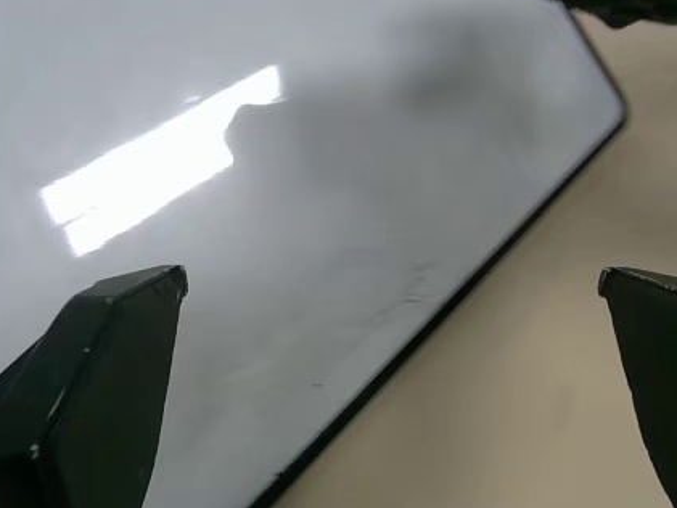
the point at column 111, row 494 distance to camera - 7.2 centimeters
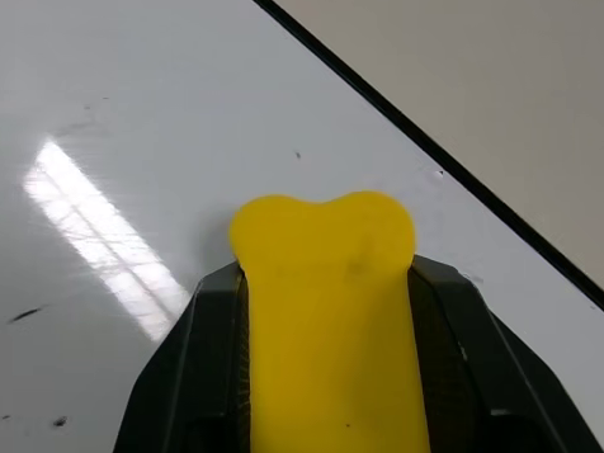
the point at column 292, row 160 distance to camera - 12.0 centimeters
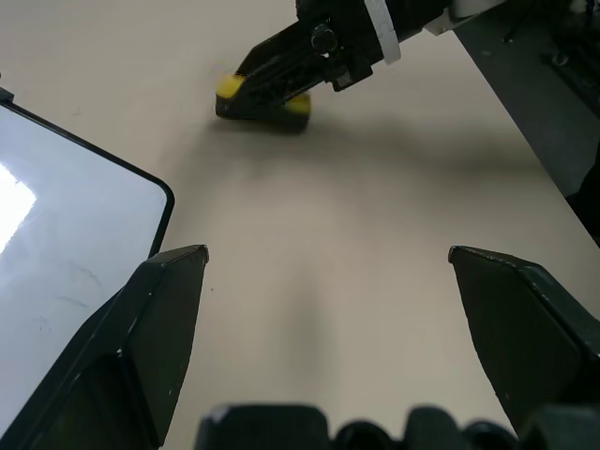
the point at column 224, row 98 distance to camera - 26.2 centimeters
